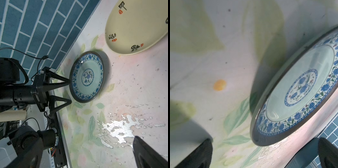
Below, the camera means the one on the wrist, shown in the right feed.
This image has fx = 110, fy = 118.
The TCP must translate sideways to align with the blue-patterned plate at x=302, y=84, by 46 millimeters to the right.
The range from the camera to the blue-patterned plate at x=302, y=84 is 132 millimeters.
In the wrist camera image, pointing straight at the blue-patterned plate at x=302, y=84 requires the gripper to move up.
